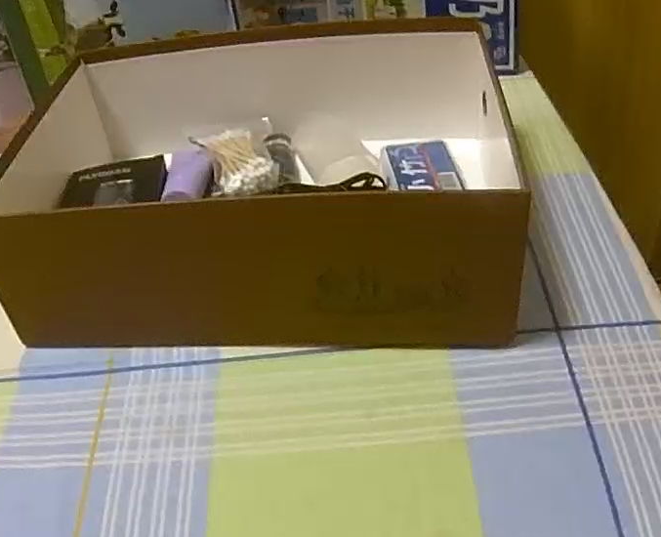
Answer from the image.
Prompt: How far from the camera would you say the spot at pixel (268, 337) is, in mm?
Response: 467 mm

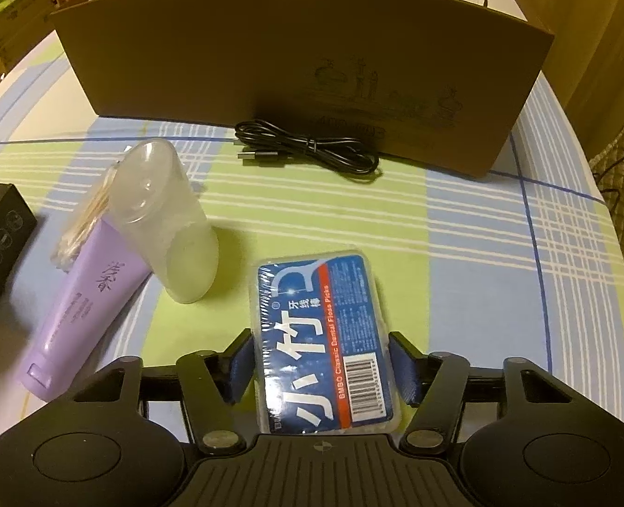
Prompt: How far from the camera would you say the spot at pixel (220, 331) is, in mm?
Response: 173 mm

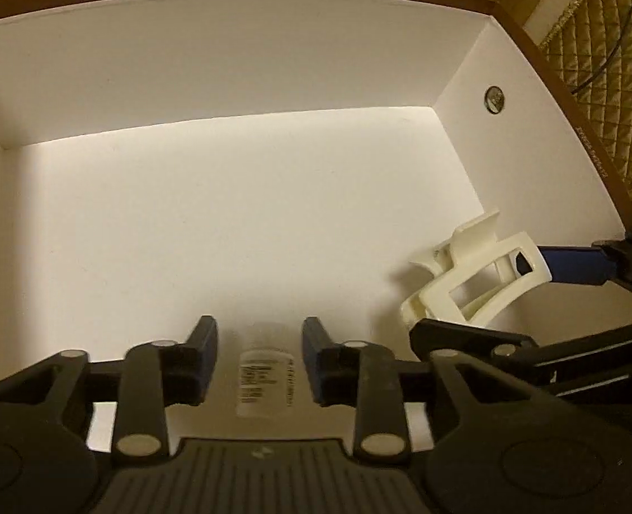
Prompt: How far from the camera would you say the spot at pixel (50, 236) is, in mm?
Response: 206 mm

